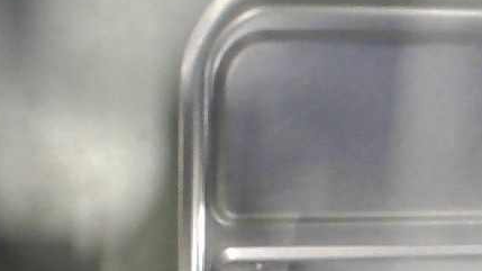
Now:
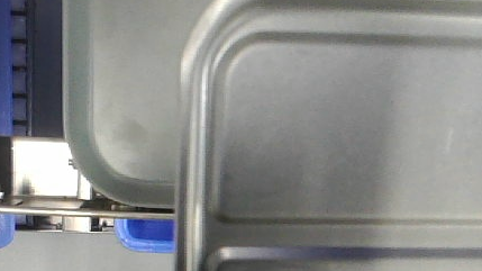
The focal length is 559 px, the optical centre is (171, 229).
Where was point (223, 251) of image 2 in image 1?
[227, 253]
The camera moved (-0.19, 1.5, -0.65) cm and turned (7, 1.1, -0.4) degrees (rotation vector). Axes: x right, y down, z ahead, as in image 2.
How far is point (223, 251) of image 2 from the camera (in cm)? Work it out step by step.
Match in image 1: (227, 253)
Lens distortion: small
Corrected for the turn = (227, 253) rotated by (-7, -1.1, 0.4) degrees = (216, 322)
Parallax in y = 322 - 251 = 71 px
Pixels from centre = 322 - 229 = 93 px
Depth = (focal length · move down - pixels from centre · move ahead) / parallax = (559 · 1.5 - 93 · (-0.65)) / 71 = (838.5 - (-60.45)) / 71 = 898.95 / 71 = 12.7 cm
